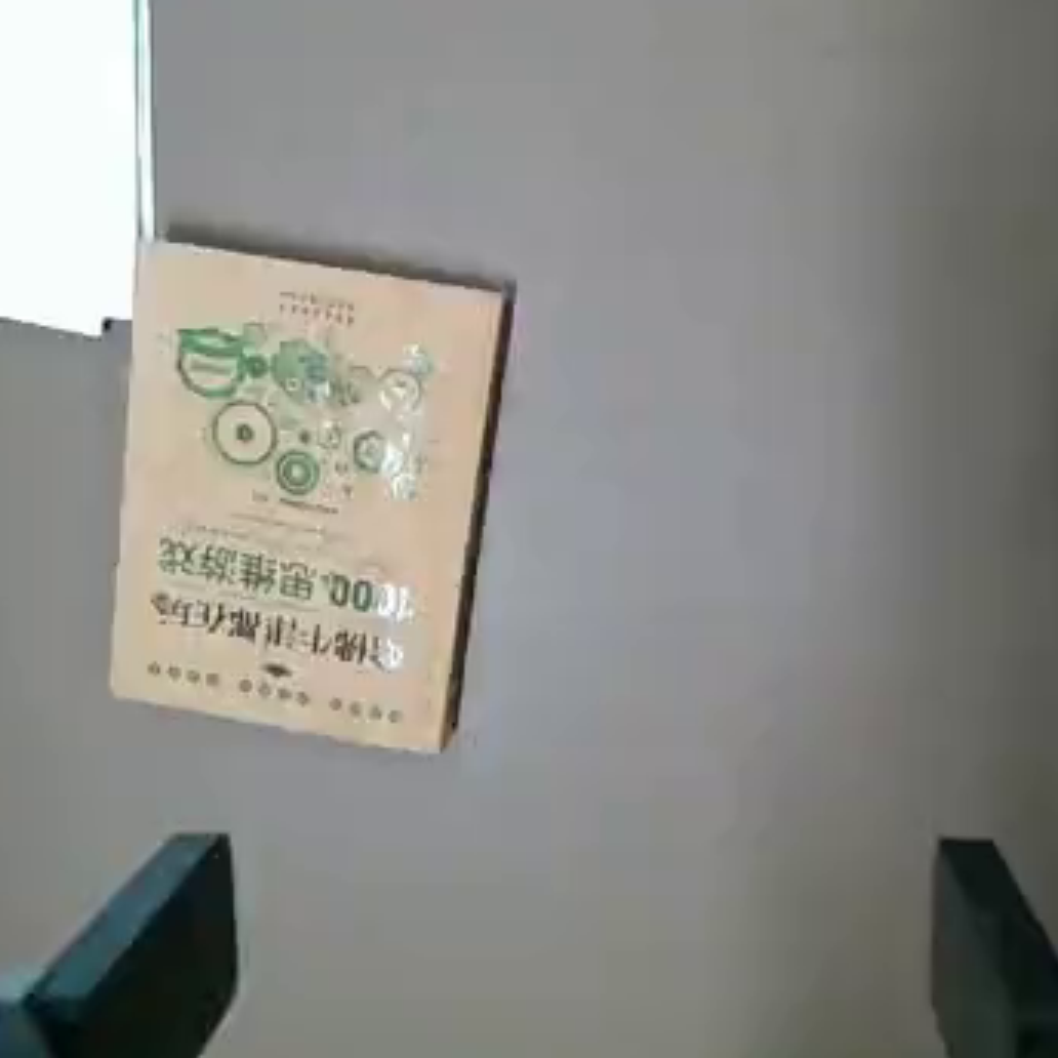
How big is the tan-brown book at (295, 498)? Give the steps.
Real span ≈ 23.1 cm
Endpoints: (267, 725), (324, 267)
Span in pixels = √((324 − 267)² + (725 − 267)²) = 462 px
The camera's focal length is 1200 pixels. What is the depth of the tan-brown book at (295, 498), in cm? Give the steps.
Distance from the camera = focal length × real span / span in pixels = 1200 × 23.1 / 462 = 60.0 cm
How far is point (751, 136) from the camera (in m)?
0.54
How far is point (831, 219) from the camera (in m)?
0.54
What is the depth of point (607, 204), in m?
0.55
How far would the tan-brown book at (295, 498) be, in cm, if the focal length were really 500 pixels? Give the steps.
Distance from the camera = focal length × real span / span in pixels = 500 × 23.1 / 462 = 25.0 cm
